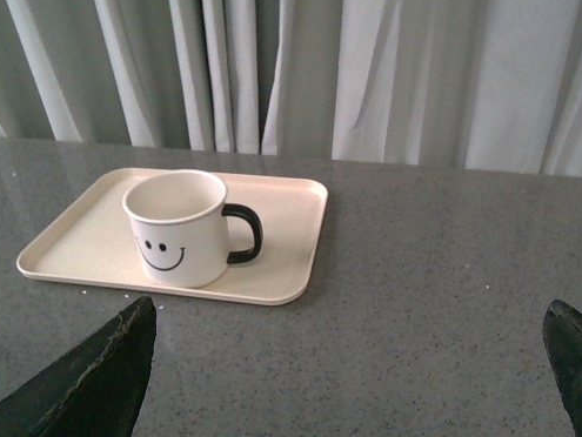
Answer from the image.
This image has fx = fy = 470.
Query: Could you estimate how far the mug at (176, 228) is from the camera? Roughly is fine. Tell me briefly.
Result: Estimated at 16in.
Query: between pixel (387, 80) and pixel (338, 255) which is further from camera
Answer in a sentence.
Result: It's pixel (387, 80).
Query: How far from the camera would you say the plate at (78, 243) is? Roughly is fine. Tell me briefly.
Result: Roughly 21in.
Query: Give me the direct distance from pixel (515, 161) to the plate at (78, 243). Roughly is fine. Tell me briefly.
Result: ~22in
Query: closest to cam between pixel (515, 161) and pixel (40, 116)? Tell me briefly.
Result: pixel (515, 161)
